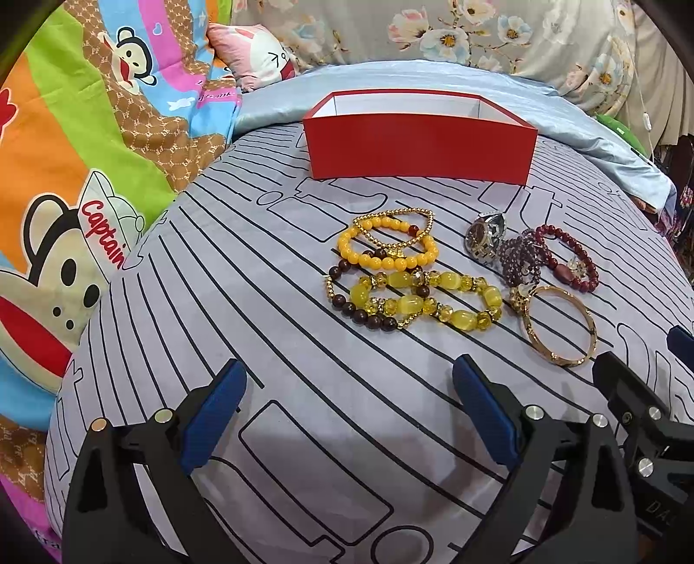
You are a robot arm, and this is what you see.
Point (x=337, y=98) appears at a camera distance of 331 mm.
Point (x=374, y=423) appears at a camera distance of 107 mm.
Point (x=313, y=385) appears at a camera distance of 121 mm.
